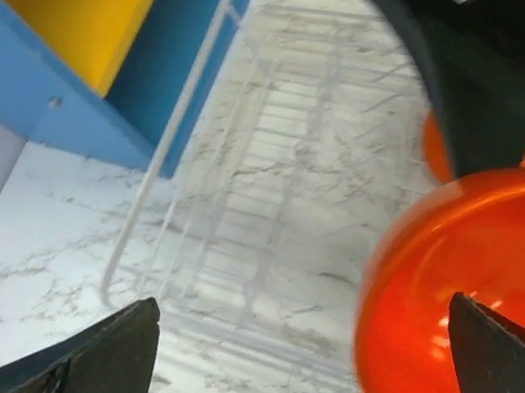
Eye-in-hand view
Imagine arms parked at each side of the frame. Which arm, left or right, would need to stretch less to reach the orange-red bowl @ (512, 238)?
right
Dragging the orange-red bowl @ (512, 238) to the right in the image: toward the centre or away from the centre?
away from the centre
